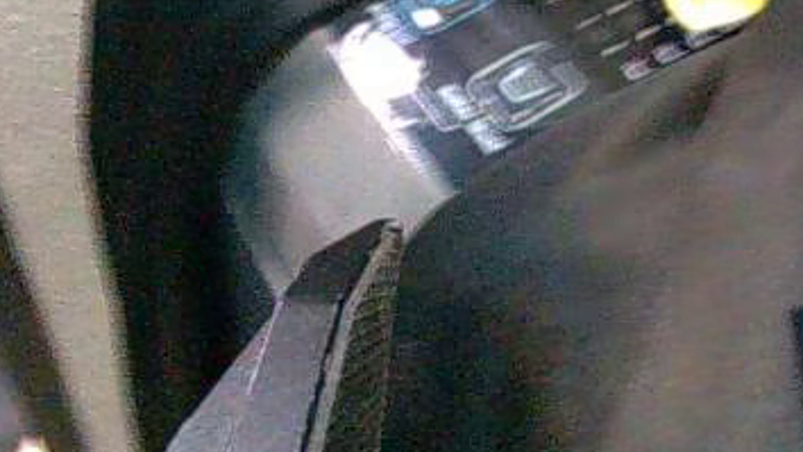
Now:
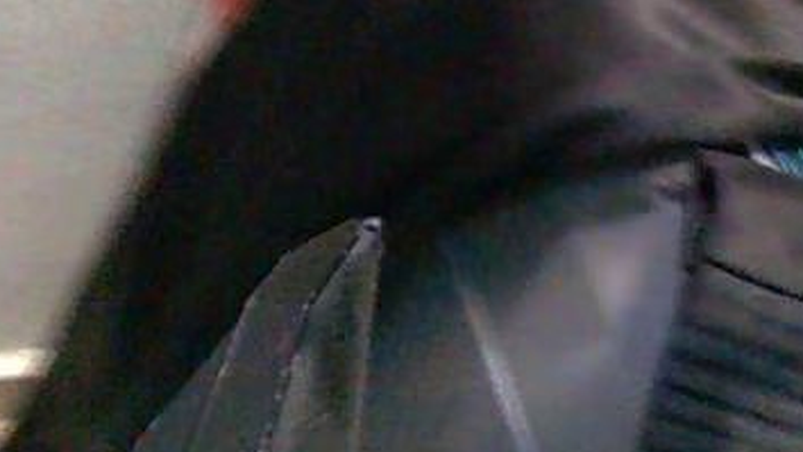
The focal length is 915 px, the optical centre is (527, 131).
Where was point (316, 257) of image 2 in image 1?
on the gripper
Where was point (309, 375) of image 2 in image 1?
on the gripper
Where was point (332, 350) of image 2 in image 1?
on the gripper
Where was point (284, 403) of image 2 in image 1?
on the gripper
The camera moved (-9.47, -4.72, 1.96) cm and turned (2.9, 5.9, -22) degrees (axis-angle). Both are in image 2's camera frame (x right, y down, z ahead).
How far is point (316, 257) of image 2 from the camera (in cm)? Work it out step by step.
Same point in image 1: it moves with the camera, so can't triangulate
Depth by eye ~ 9.7 cm
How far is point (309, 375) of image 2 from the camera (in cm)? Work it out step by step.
Same point in image 1: it moves with the camera, so can't triangulate
Depth by eye ~ 8.3 cm
